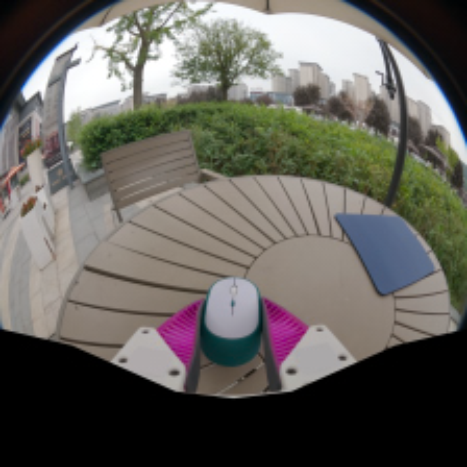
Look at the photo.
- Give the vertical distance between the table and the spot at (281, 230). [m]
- roughly 0.000 m
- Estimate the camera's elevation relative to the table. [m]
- roughly 0.191 m
